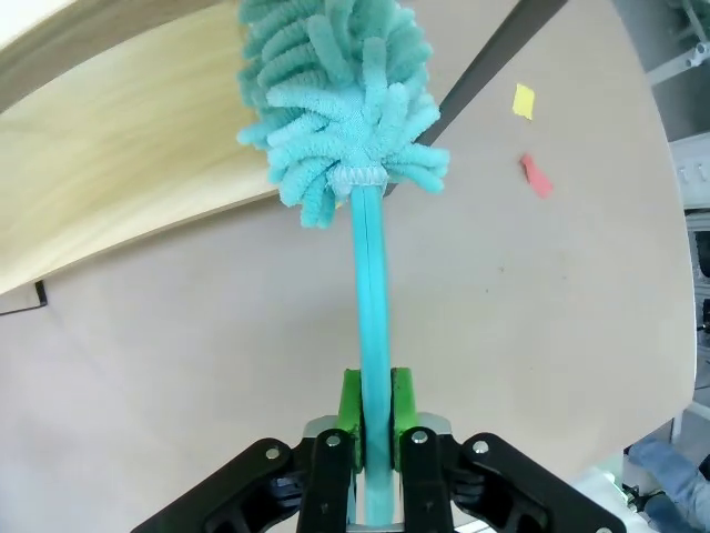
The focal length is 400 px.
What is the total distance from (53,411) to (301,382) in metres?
0.32

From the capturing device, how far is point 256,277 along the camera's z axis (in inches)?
14.78

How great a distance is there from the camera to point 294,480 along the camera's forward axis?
0.316 ft

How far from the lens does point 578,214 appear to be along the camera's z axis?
15.41 inches

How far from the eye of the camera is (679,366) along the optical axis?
1.372ft

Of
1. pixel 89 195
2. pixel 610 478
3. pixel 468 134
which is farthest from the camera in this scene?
pixel 610 478

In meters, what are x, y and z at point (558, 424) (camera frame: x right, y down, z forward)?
(0.243, 0.177, 0.408)

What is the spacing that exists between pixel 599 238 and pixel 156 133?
44.1cm

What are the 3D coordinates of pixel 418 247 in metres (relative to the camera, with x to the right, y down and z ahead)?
(0.063, -0.027, 0.382)

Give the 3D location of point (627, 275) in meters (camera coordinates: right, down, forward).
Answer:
(0.328, 0.001, 0.401)

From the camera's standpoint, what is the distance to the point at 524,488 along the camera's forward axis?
8.1 cm

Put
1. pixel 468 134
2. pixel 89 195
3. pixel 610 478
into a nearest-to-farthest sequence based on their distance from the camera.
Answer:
pixel 89 195, pixel 468 134, pixel 610 478

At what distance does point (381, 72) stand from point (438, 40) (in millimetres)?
330

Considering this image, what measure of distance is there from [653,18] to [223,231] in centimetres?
211.6

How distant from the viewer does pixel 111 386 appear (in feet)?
1.23

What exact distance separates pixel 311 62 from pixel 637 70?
519mm

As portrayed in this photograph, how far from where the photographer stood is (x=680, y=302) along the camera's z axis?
1.350 feet

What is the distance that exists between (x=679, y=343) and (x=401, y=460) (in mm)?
545

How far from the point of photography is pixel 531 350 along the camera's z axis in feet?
1.31

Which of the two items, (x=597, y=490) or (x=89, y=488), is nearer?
(x=89, y=488)

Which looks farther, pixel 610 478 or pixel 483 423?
pixel 610 478

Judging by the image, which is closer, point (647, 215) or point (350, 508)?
point (350, 508)

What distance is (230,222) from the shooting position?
37.0 cm
